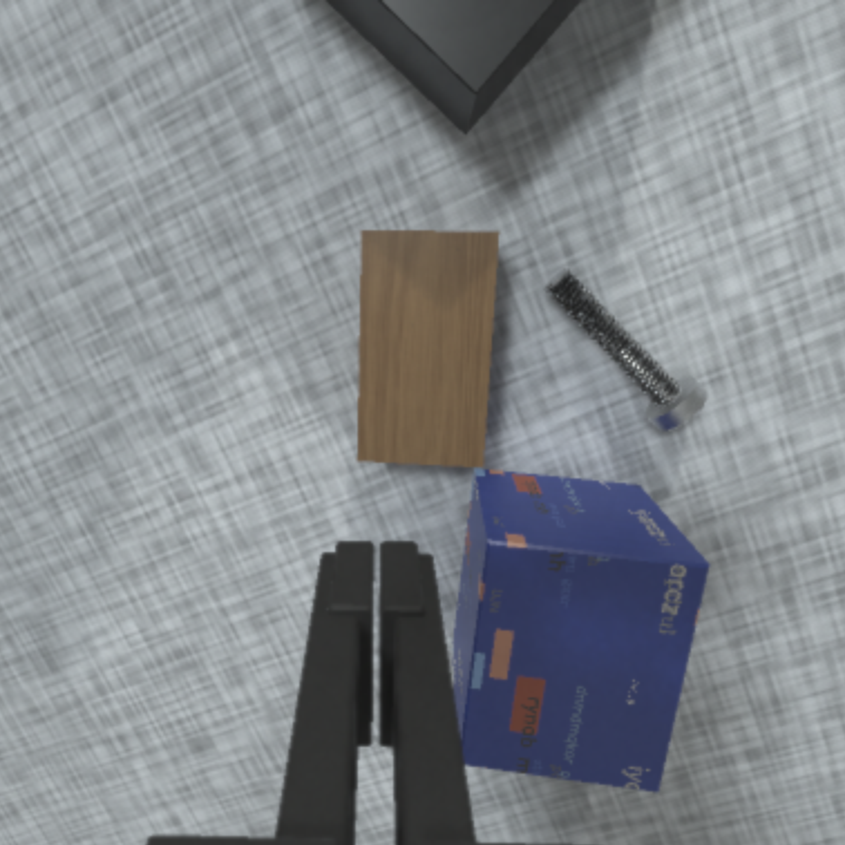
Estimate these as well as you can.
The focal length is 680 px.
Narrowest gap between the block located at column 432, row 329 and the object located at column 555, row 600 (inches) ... 0.4 in
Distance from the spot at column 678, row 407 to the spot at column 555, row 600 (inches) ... 3.0 in
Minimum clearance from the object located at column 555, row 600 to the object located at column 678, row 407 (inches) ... 0.9 in
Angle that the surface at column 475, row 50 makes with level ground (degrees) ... 0 degrees
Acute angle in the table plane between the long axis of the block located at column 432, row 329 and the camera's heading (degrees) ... 2 degrees
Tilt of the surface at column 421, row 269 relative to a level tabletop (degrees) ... 0 degrees
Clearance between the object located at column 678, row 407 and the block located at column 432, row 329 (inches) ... 0.7 in
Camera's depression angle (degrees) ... 76 degrees
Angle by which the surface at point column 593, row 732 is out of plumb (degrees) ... 90 degrees
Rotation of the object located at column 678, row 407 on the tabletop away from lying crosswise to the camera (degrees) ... 45 degrees
